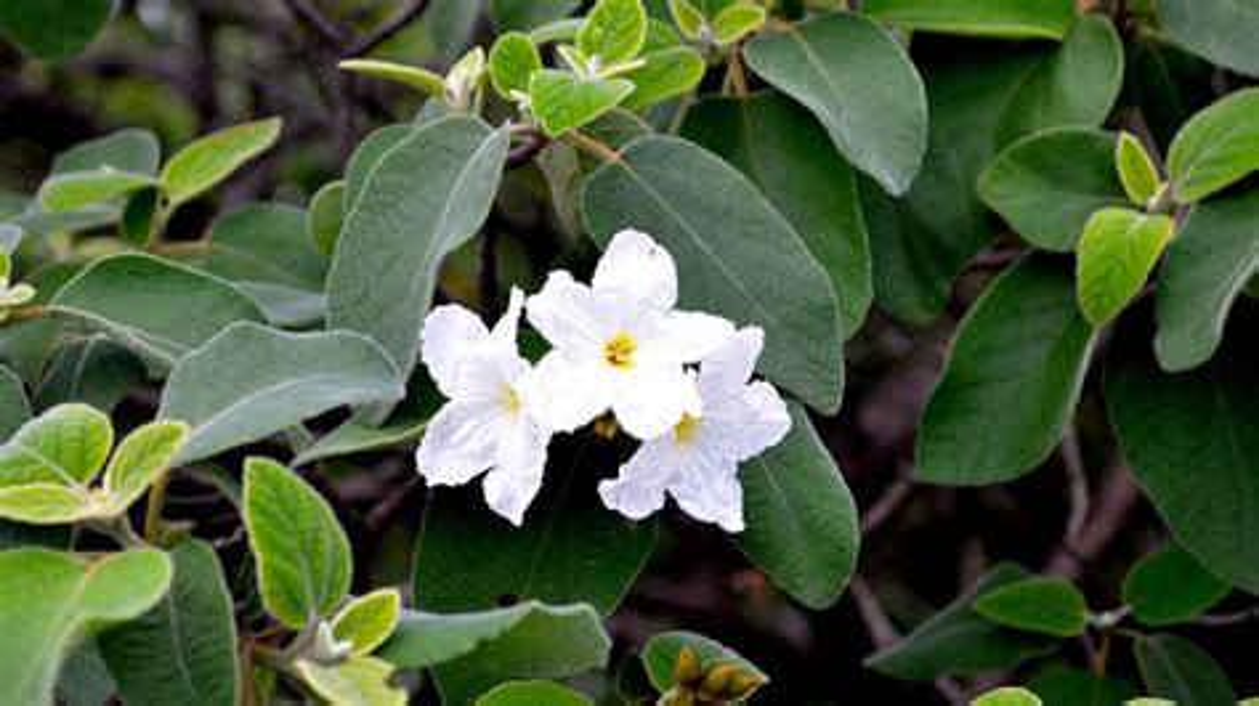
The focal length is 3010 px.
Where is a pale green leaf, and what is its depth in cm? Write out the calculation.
Position in the image: (729, 256)
Endpoints: (622, 152), (843, 372)
Apparent size = √((843 − 622)² + (372 − 152)²) = 312 px
Physical size ≈ 6.7 cm
Distance = focal length × physical size ÷ apparent size = 3010 × 6.7 ÷ 312 = 64.6 cm
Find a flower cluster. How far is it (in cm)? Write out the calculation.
Position in the image: (598, 380)
Endpoints: (436, 383), (782, 402)
Apparent size = √((782 − 436)² + (402 − 383)²) = 347 px
Physical size ≈ 7.0 cm
Distance = focal length × physical size ÷ apparent size = 3010 × 7.0 ÷ 347 = 60.7 cm
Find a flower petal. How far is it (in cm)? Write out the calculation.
Position in the image: (450, 343)
Endpoints: (439, 388), (458, 306)
Apparent size = √((458 − 439)² + (388 − 306)²) = 84 px
Physical size ≈ 1.7 cm
Distance = focal length × physical size ÷ apparent size = 3010 × 1.7 ÷ 84 = 60.9 cm
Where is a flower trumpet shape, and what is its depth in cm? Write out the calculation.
Position in the image: (482, 410)
Endpoints: (463, 309), (511, 521)
Apparent size = √((511 − 463)² + (521 − 309)²) = 217 px
Physical size ≈ 4.4 cm
Distance = focal length × physical size ÷ apparent size = 3010 × 4.4 ÷ 217 = 61.0 cm
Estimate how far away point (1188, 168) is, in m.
0.703
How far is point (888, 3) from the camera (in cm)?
73.4
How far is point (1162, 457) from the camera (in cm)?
71.5
